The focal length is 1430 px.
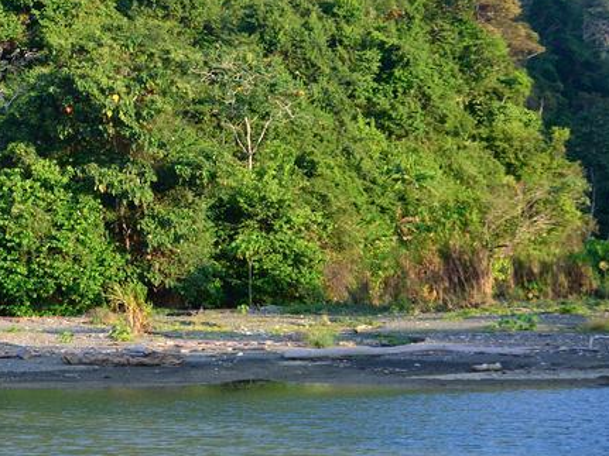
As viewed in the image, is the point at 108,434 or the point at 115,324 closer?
the point at 108,434

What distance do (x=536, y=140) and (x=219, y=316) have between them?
19.4 meters

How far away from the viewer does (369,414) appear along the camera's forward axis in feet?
56.4

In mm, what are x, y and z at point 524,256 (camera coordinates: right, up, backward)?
(4803, -612, -31518)

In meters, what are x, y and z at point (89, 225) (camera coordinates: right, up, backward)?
(-4.27, 0.05, -28.19)

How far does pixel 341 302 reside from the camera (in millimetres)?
29830

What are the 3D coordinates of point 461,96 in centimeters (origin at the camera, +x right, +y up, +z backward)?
(476, 400, -4365)

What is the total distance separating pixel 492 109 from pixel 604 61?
16.1 metres

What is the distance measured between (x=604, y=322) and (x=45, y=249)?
34.7 feet

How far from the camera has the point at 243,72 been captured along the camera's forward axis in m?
32.3

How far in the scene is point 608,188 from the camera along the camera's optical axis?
162 feet

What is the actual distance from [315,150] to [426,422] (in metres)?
17.8

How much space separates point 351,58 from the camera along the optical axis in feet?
132

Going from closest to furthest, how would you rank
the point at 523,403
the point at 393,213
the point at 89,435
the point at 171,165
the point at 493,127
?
1. the point at 89,435
2. the point at 523,403
3. the point at 171,165
4. the point at 393,213
5. the point at 493,127

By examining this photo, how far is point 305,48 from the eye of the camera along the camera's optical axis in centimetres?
3722

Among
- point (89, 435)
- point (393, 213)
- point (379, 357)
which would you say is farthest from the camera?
point (393, 213)

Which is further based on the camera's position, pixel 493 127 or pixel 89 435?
pixel 493 127

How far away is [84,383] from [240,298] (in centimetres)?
1010

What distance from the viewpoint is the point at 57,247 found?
2770cm

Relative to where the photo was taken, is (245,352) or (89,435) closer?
(89,435)

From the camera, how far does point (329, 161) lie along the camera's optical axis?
3394cm

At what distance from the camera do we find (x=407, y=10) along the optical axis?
147 feet

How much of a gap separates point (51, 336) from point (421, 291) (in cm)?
840
